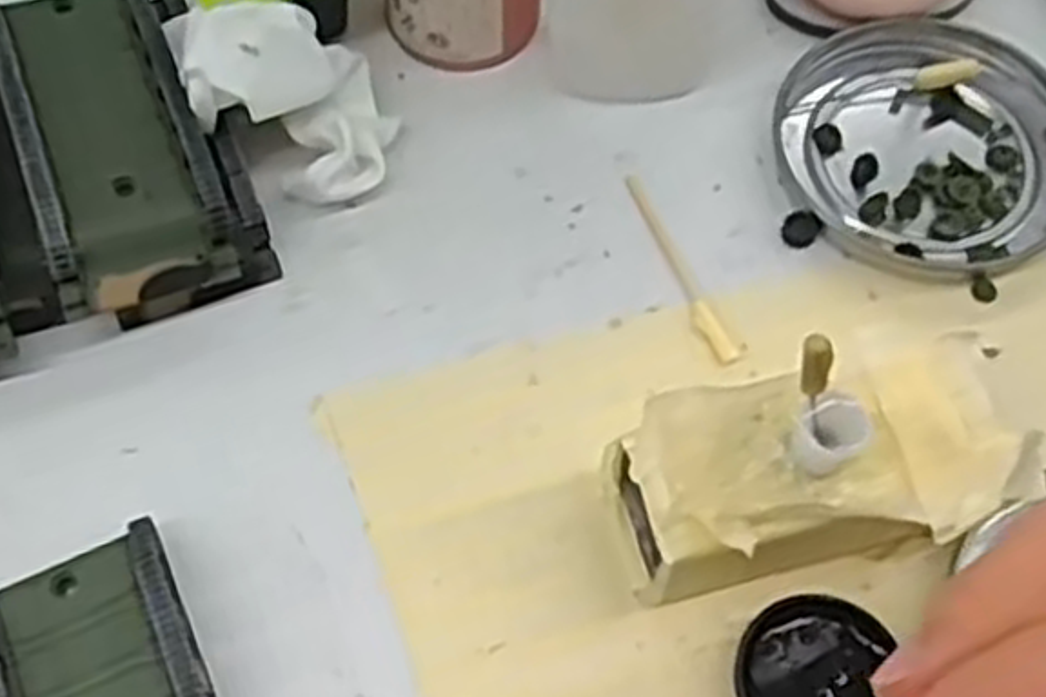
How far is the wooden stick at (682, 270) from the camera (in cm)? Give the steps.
Edges: (625, 180), (734, 362)
Real size ≈ 5.5 cm
Size in pixels = √((734 − 625)² + (362 − 180)²) = 212 px
Focal length ≈ 1260 px
Distance from the camera = focal length × real size ÷ size in pixels = 1260 × 5.5 ÷ 212 = 32.7 cm
